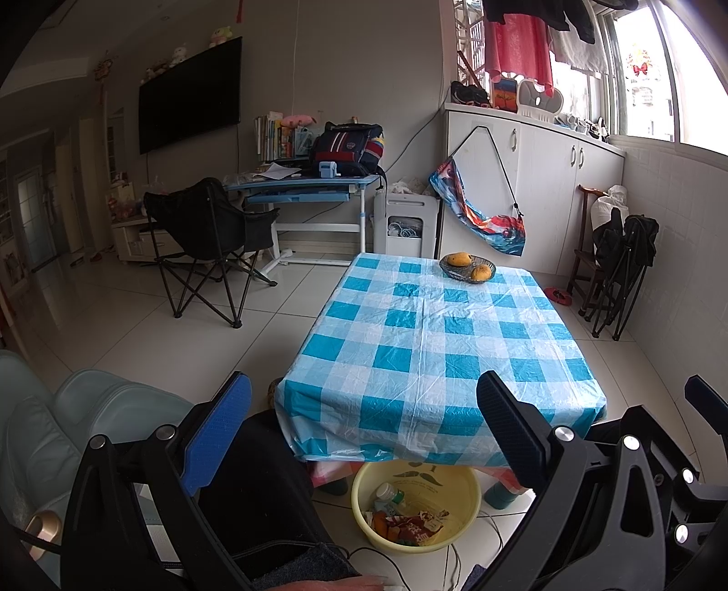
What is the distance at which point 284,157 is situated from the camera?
1557 millimetres

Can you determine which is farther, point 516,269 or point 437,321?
point 516,269

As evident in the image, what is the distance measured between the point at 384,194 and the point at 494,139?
689 mm

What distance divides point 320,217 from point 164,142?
1601 mm

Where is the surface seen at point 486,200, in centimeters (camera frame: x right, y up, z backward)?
(68.0, 52.0, -137.0)

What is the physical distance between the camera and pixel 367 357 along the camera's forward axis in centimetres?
42.3

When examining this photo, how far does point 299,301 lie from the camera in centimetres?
141.0

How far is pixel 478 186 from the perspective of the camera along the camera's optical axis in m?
1.346

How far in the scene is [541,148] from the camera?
45.39 inches

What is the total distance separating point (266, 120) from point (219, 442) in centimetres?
178.1

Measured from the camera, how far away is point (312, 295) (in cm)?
146.1

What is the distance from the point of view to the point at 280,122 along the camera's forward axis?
1.446 meters

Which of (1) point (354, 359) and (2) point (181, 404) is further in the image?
(2) point (181, 404)

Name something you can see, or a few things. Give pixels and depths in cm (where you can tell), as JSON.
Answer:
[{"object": "small bottle", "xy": [389, 493], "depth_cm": 47.8}, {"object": "yellow basin", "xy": [460, 489], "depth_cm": 42.2}, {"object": "black folding chair", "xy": [205, 237], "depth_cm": 102.0}, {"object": "light sofa", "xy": [59, 428]}, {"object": "desk", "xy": [300, 191], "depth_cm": 134.0}, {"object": "low table", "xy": [432, 355], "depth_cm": 42.8}]

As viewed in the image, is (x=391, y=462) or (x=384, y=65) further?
(x=384, y=65)

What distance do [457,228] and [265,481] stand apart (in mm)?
1506

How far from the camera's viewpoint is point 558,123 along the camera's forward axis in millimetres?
1245

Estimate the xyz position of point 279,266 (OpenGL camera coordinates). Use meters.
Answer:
(-0.545, 0.192, -1.799)
